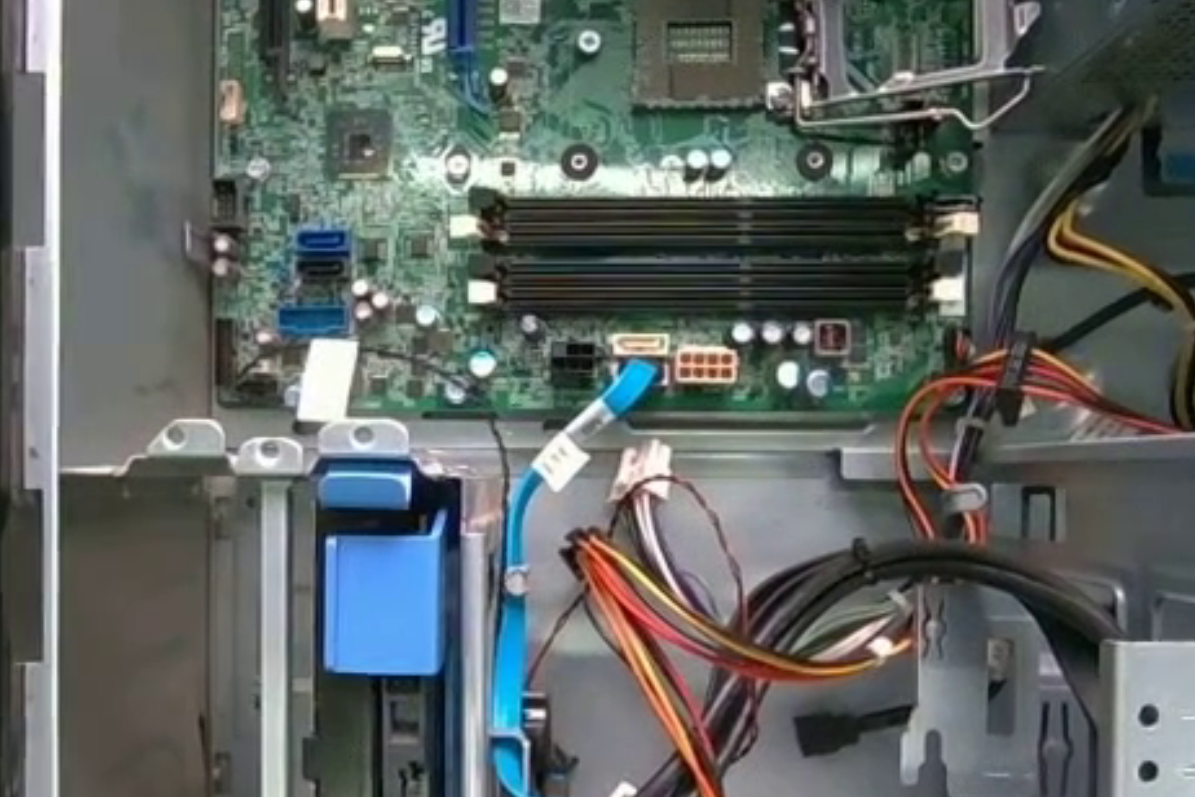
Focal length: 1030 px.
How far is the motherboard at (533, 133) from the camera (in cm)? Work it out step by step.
Physical size ≈ 24.7 cm
Edges: (215, 133), (976, 133)
Apparent size = 976 - 215 = 761 px
Depth = focal length · physical size / apparent size = 1030 · 24.7 / 761 = 33.4 cm
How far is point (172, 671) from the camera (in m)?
0.314
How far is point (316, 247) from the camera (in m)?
0.333
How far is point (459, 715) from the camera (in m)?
0.204
